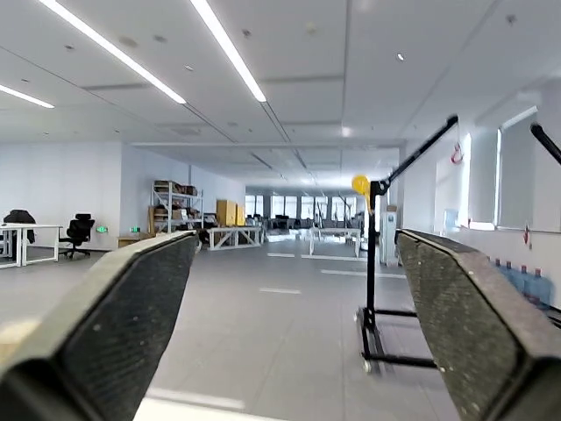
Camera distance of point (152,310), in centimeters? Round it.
7 centimeters
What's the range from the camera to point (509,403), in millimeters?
50 millimeters
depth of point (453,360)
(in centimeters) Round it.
7 centimeters
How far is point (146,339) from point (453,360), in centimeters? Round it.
8 centimeters
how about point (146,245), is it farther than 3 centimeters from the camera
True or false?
true
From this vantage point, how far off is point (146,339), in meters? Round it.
0.07 meters
